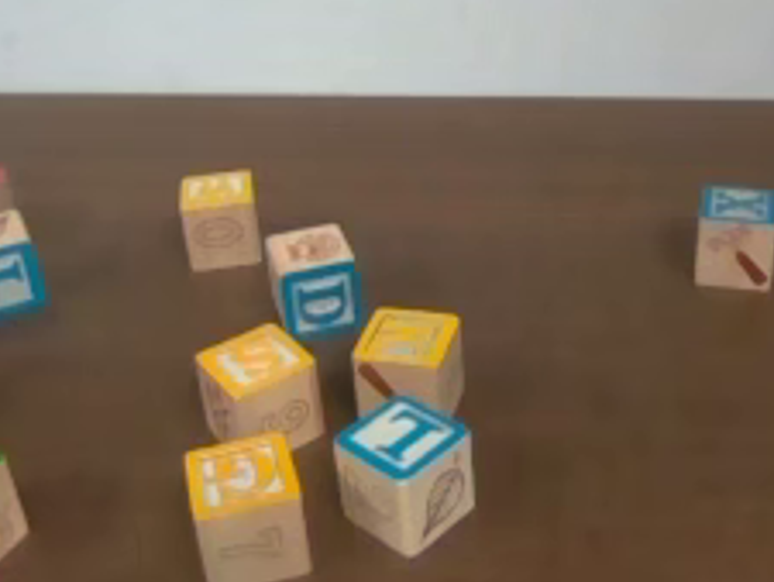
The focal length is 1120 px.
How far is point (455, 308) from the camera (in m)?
0.448
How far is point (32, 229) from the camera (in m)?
0.521
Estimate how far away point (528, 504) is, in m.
0.350
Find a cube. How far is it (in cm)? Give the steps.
Pixel: (407, 449)
Opposite edges: (351, 520), (459, 424)
Apparent size = √((459 − 351)² + (520 − 424)²) = 144 px
Physical size ≈ 4.5 cm
Distance = focal length × physical size / apparent size = 1120 × 4.5 / 144 = 35.0 cm
